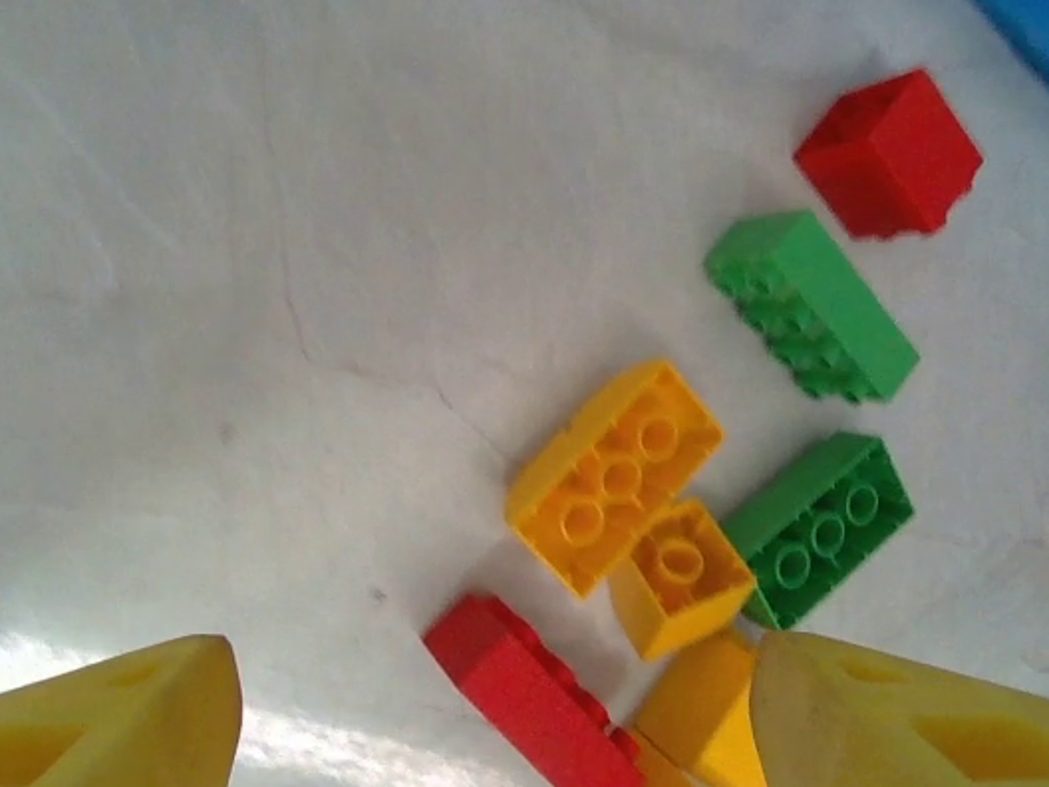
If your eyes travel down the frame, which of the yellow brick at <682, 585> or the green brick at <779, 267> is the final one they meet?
The yellow brick.
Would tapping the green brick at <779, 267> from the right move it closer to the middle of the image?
Yes.
